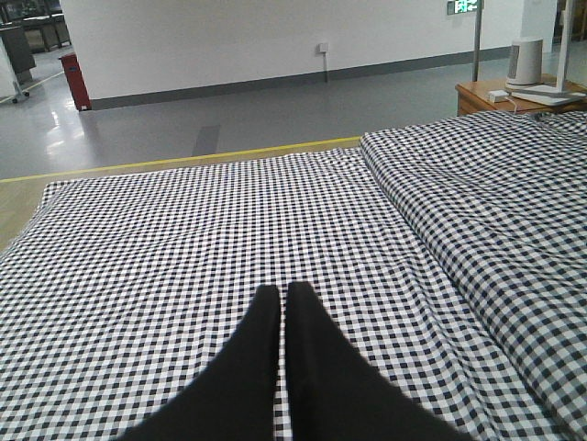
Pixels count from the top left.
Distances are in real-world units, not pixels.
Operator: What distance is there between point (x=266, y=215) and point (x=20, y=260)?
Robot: 0.584 meters or so.
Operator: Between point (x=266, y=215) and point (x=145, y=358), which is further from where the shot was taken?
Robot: Farther: point (x=266, y=215)
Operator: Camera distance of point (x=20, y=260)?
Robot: 1.075 meters or so.
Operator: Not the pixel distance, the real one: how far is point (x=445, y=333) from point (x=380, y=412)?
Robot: Just about 0.694 meters.
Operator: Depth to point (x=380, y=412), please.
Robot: It's about 0.064 meters away.
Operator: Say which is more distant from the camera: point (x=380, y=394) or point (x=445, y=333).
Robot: point (x=445, y=333)
